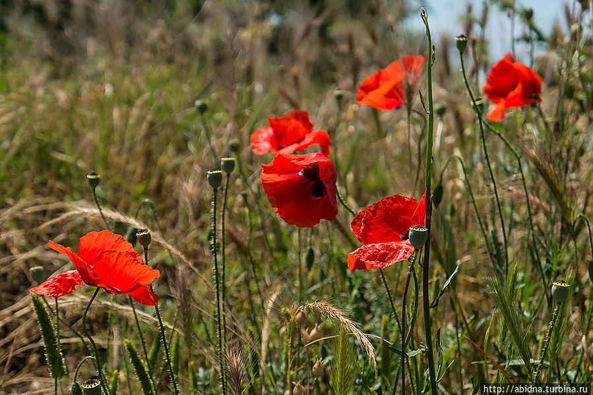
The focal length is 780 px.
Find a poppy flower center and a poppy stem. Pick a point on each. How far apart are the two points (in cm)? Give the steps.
Poppy flower center: pixel (314, 179), depth: about 61.1 cm
Poppy stem: pixel (487, 158), depth: about 59.5 cm
Difference across the image: about 13.3 cm
Depth difference = 61.1 - 59.5 = 1.6 cm
Straight-line distance = sqrt(difference across the image^2 + depth difference^2) = sqrt(13.3^2 + 1.6^2) = 13.4 cm
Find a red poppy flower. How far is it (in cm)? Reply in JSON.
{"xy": [113, 266], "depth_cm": 49.4}
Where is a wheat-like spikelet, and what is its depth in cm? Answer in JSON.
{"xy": [342, 322], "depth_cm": 48.4}
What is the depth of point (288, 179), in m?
0.59
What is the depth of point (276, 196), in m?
0.59
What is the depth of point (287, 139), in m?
0.69
